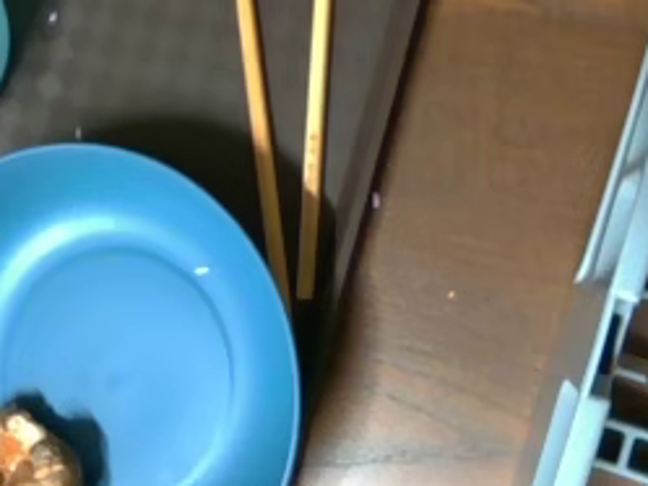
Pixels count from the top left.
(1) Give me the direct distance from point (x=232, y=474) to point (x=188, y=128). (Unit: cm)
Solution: 15.3 cm or so.
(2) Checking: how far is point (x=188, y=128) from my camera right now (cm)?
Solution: Approximately 38.4 cm.
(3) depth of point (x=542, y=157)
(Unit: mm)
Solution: Roughly 351 mm.
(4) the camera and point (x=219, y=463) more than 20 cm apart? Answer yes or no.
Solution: Yes.
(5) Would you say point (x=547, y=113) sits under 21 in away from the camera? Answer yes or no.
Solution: Yes.
